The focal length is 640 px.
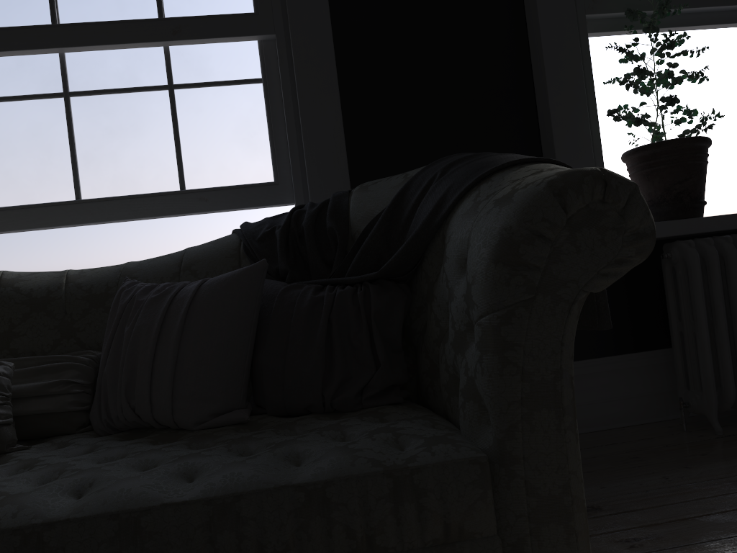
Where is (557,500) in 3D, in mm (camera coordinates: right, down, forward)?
(356, 398, 1204)

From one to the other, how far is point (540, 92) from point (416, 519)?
2297mm

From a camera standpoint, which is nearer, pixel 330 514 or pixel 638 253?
pixel 330 514

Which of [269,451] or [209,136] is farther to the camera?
[209,136]

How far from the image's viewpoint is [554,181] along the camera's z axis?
123 cm

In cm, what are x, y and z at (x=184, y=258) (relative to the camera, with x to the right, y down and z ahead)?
(-63, -10, 217)

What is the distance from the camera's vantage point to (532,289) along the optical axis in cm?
121

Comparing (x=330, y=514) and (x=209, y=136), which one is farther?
(x=209, y=136)

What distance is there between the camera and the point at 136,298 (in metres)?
1.85

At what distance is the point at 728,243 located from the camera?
8.85 ft

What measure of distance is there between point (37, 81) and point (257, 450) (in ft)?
6.90

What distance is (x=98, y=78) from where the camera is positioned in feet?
8.87

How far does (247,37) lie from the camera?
2726mm

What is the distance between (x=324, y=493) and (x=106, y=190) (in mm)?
2003

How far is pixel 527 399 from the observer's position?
3.95 ft

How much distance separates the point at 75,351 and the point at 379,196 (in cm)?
107

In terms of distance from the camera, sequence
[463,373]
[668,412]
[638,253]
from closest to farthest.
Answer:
[638,253], [463,373], [668,412]

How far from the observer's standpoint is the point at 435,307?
1640 millimetres

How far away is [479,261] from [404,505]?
0.50 metres

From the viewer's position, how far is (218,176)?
2758 mm

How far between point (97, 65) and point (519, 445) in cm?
242

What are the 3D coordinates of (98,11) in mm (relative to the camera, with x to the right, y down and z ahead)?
(-1123, -1158, 2658)

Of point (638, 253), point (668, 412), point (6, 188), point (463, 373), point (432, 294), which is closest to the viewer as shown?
point (638, 253)
